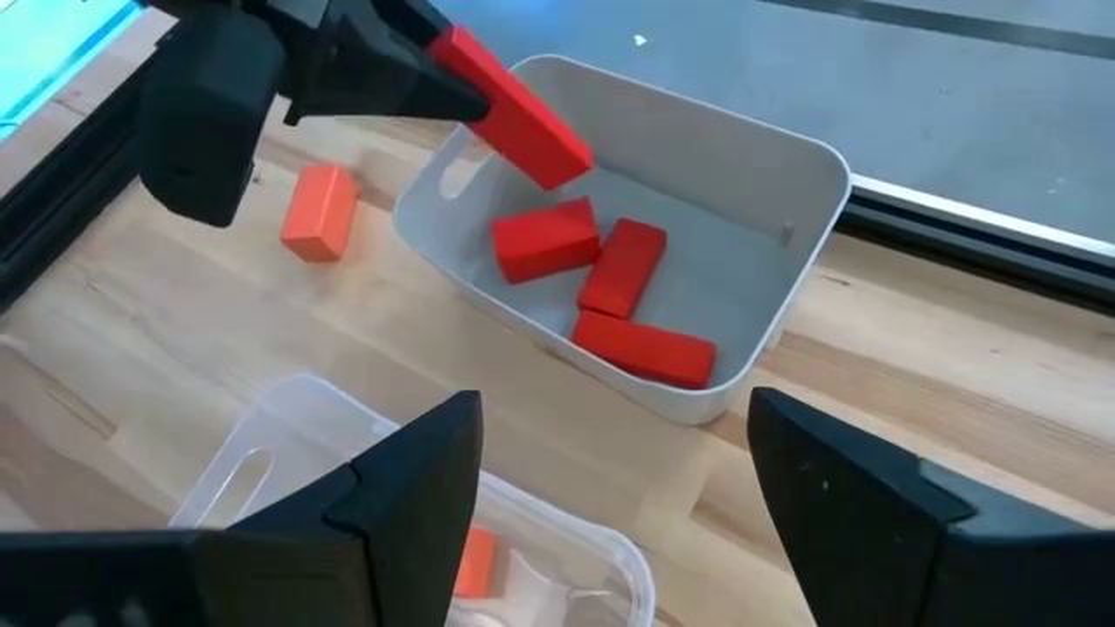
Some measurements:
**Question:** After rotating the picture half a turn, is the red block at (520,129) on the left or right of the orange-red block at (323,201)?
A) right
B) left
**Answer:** B

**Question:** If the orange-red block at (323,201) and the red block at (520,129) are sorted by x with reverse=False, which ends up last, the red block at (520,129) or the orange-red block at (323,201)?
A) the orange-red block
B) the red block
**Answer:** B

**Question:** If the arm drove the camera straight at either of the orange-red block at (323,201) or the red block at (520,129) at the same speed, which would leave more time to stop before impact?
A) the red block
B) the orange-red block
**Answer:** B

